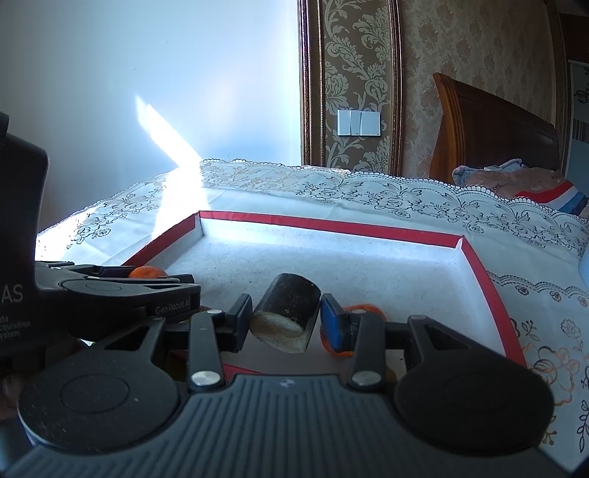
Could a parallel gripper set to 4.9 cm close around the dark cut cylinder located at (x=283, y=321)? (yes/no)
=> yes
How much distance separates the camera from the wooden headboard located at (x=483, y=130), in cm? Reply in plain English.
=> About 99.2 cm from the camera.
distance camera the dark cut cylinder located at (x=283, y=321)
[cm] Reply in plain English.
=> 11.7 cm from the camera.
